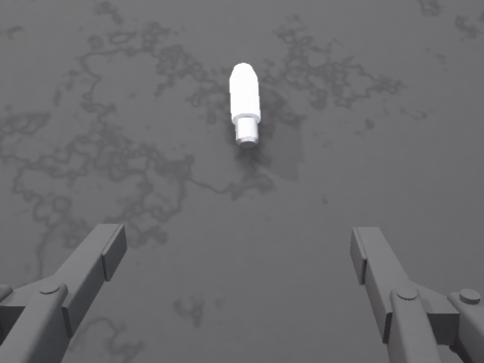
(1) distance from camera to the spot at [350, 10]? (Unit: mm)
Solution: 290
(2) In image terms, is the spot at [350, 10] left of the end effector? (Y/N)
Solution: N
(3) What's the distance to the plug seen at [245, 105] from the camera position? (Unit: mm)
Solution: 242
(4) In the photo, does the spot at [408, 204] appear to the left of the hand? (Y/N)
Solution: N
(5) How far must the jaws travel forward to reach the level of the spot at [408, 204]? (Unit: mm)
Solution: 93
